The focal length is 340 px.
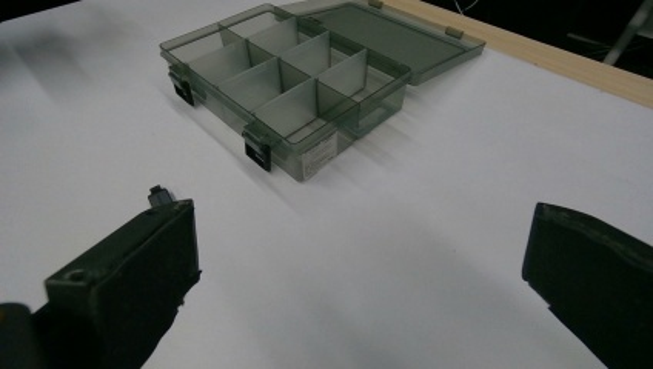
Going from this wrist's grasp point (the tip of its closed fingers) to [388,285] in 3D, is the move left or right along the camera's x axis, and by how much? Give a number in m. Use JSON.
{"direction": "right", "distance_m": 0.029}

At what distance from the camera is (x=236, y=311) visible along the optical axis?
0.641ft

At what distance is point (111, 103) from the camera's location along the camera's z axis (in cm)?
33.0

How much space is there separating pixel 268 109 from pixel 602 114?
0.286m

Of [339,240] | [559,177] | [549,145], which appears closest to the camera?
[339,240]

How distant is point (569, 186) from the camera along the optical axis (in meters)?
0.241

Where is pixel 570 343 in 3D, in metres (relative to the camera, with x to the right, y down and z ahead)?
(0.130, 0.085, 0.176)

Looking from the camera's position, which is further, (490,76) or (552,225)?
(490,76)

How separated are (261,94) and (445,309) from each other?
22.9 centimetres

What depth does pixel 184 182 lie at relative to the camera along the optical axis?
0.260 m

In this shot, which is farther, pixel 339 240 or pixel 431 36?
pixel 431 36

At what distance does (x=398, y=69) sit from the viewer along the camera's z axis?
285 mm

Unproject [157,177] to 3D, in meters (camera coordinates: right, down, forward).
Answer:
(-0.133, -0.005, 0.264)

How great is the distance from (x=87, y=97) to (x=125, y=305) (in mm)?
362

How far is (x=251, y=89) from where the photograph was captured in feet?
0.960

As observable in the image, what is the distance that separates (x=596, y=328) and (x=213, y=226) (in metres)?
0.212

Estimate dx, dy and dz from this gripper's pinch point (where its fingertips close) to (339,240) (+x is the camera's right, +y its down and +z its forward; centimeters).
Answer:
(0.0, 3.1, 11.0)

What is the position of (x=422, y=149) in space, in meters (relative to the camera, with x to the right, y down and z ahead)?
(0.079, -0.028, 0.273)

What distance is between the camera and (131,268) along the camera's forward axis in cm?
6.3

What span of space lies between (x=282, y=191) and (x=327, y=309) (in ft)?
0.309

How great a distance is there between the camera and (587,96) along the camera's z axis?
306mm

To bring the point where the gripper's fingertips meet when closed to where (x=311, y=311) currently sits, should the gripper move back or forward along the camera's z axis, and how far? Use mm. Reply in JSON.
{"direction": "forward", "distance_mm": 81}

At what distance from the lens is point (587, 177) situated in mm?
245

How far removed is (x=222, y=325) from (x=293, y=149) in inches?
4.52

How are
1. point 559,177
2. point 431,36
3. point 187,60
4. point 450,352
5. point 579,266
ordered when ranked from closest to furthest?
point 579,266
point 450,352
point 559,177
point 187,60
point 431,36

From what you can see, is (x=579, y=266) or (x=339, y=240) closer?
(x=579, y=266)

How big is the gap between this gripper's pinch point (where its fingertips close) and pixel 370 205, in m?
0.130
